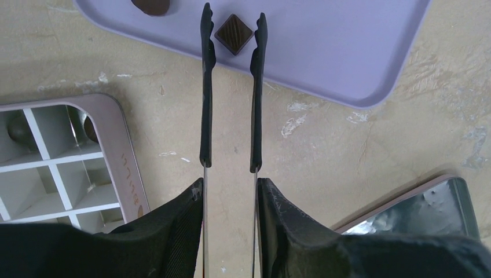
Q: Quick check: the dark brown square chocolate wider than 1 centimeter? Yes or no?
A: Yes.
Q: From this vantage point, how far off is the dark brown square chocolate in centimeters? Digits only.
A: 21.8
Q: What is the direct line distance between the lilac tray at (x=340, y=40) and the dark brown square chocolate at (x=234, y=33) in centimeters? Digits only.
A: 10.6
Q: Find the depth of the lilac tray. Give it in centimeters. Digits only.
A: 24.4
